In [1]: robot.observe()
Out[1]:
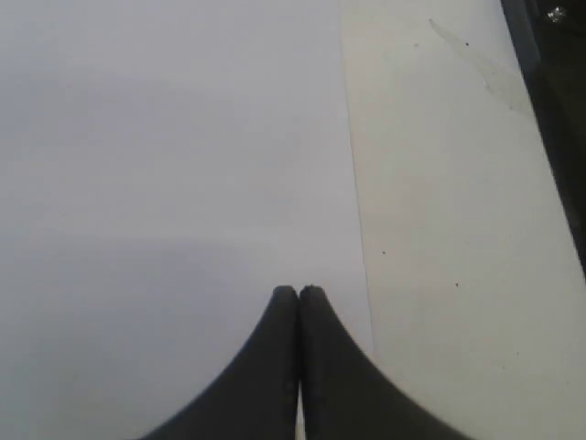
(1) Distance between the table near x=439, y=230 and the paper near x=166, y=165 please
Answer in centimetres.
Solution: 10.7cm.
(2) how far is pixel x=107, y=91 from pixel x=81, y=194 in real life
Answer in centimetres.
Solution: 4.2cm.
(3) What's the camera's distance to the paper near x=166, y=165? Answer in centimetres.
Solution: 15.8cm.
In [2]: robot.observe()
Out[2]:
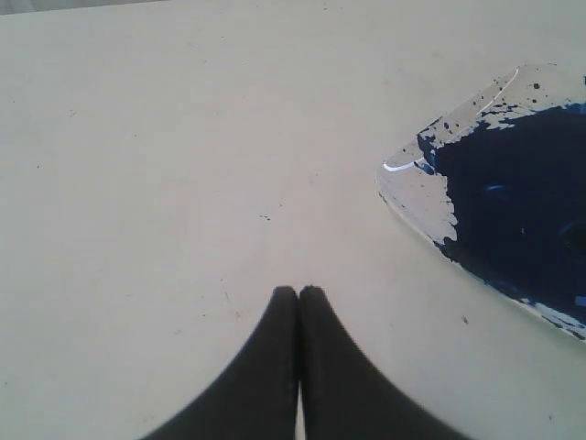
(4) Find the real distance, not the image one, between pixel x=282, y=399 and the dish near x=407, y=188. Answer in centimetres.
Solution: 25.6cm.
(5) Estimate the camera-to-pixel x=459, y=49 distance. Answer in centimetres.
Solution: 47.0cm.
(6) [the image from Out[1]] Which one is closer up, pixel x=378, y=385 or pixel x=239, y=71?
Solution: Pixel x=378, y=385.
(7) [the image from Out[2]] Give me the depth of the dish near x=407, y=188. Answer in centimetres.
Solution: 30.9cm.
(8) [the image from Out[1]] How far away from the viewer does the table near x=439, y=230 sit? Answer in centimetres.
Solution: 17.8cm.
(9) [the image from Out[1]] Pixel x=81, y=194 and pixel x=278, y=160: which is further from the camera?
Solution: Pixel x=278, y=160.
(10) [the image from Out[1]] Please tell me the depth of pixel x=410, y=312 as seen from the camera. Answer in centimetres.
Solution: 16.0cm.
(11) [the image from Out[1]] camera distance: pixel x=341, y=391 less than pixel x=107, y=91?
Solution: Yes.
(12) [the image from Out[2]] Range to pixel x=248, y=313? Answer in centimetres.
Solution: 26.5cm.
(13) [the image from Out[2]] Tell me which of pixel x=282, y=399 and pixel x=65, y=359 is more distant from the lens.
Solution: Pixel x=65, y=359.
